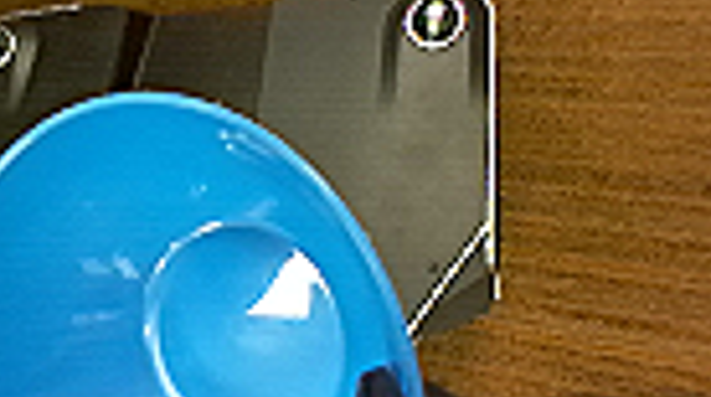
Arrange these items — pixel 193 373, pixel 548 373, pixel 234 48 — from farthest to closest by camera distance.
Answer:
pixel 548 373
pixel 234 48
pixel 193 373

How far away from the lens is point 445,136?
1.408 feet

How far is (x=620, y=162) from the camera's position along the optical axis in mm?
630

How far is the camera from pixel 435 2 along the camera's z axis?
446mm

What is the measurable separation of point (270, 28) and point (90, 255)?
37.8 cm

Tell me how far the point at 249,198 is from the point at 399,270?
25.2 cm

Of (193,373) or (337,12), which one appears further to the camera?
(337,12)

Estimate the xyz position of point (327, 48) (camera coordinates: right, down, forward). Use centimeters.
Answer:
(-2.9, -15.2, 46.8)

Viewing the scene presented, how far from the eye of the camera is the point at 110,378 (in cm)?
17.4

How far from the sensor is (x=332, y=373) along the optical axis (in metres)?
0.164

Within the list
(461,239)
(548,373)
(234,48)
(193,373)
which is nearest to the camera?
(193,373)

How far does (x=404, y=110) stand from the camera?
0.441m

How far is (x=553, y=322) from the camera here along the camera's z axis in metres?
0.637

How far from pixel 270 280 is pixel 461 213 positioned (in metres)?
0.269

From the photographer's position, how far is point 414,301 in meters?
0.400

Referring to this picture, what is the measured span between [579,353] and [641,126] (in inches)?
12.08

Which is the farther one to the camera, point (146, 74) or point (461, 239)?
point (146, 74)

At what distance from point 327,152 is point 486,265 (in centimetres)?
17.6

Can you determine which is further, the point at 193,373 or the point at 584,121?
the point at 584,121

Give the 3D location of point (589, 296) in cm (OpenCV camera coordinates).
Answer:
(30.1, 12.6, 62.7)

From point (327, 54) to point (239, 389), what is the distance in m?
0.365

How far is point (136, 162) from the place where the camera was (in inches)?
6.25

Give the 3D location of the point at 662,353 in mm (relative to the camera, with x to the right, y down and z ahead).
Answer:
(393, 199, 634)
